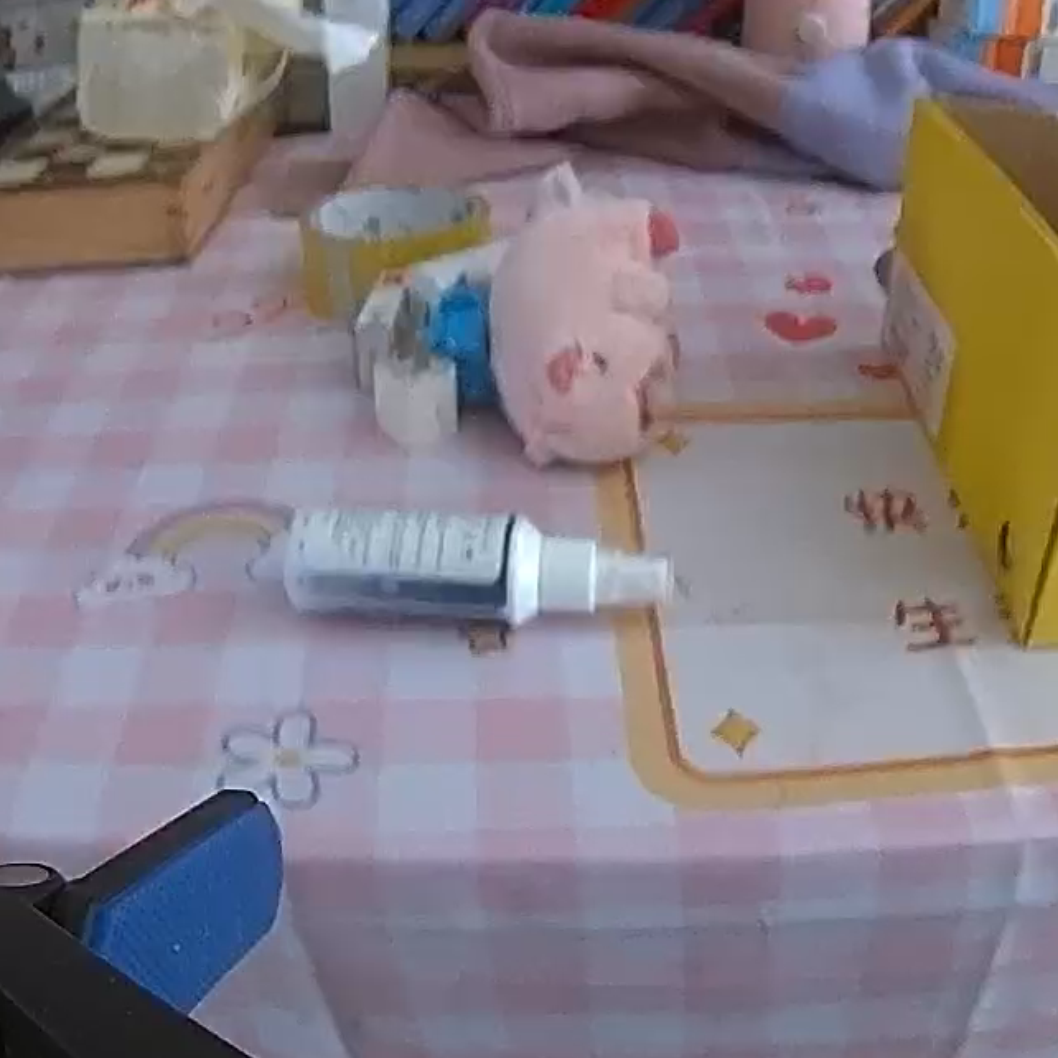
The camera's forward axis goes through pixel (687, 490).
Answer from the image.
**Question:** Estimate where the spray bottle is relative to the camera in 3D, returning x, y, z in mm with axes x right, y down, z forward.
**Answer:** (-65, 18, 363)

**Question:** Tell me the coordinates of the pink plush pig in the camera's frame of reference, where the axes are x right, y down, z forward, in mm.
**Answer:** (-34, -62, 441)

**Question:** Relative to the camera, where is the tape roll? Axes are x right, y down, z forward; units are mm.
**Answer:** (-129, -116, 525)

